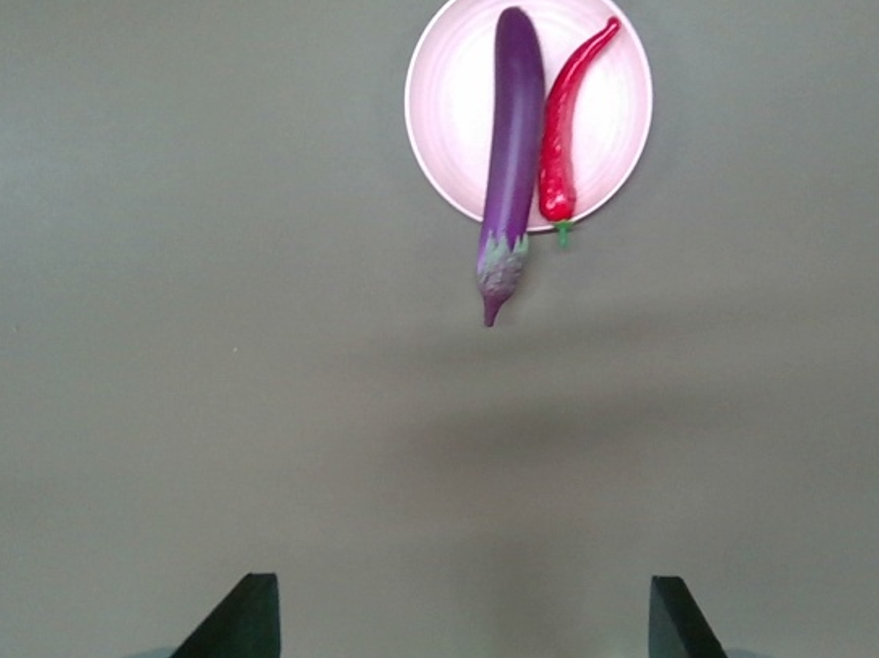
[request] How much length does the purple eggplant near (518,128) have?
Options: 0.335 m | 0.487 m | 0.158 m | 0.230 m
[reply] 0.230 m
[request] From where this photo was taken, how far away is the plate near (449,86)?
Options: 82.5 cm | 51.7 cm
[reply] 51.7 cm
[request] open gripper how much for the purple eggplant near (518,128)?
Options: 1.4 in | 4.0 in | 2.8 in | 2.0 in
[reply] 1.4 in
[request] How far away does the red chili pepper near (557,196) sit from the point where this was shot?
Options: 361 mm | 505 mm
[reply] 505 mm
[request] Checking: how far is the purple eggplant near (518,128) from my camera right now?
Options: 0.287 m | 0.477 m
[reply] 0.477 m
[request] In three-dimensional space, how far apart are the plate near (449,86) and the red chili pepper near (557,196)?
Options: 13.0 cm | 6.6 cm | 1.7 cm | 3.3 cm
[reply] 13.0 cm
